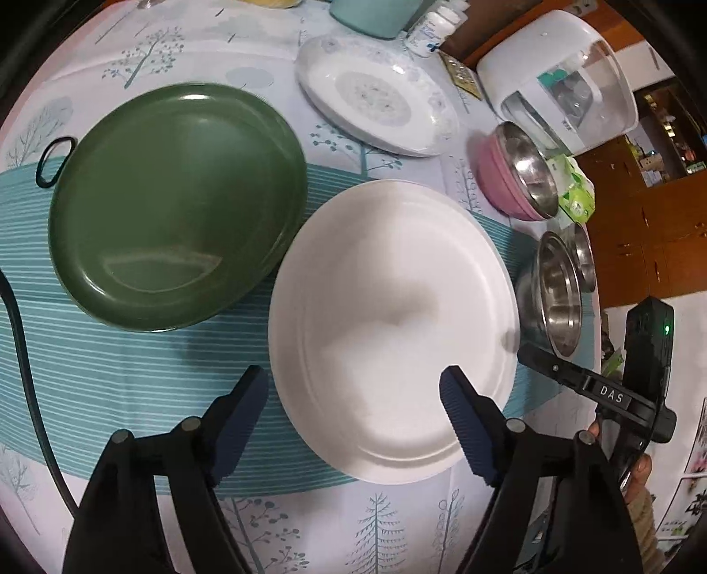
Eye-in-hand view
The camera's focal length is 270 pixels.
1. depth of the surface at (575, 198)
about 14.5 in
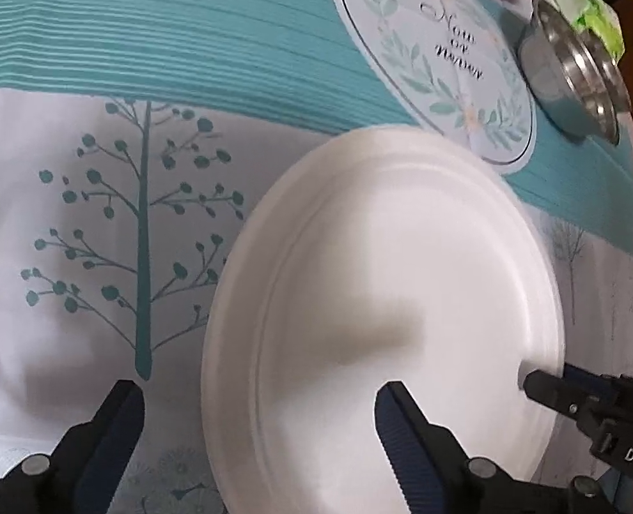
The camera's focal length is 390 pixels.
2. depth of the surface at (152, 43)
about 5.5 in
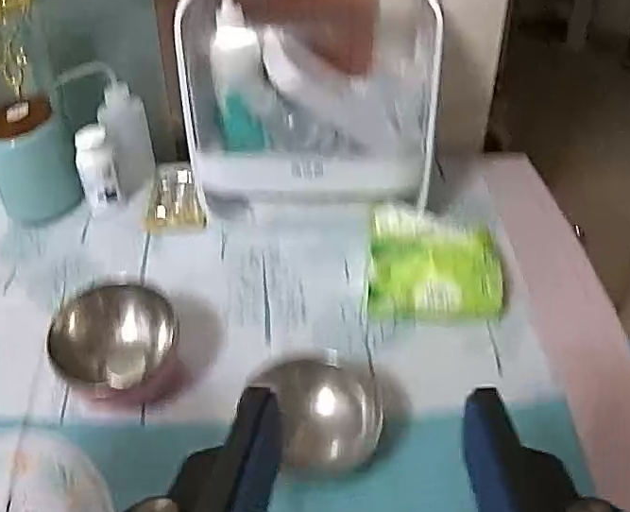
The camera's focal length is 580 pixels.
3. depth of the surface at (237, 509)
about 3.3 in
